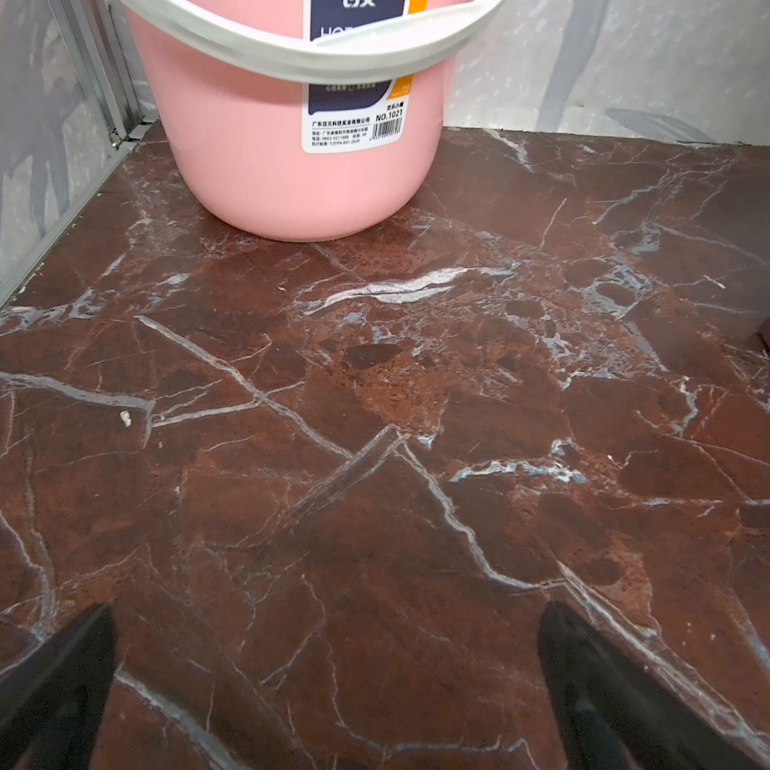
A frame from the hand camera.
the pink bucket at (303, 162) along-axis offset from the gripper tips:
17.2 cm
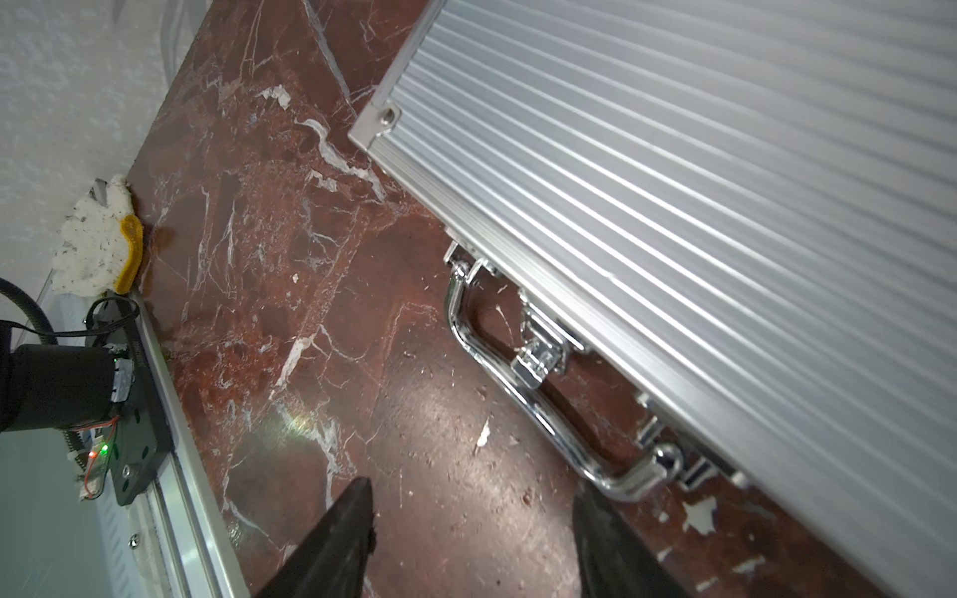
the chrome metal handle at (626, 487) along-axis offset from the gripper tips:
1.7 cm
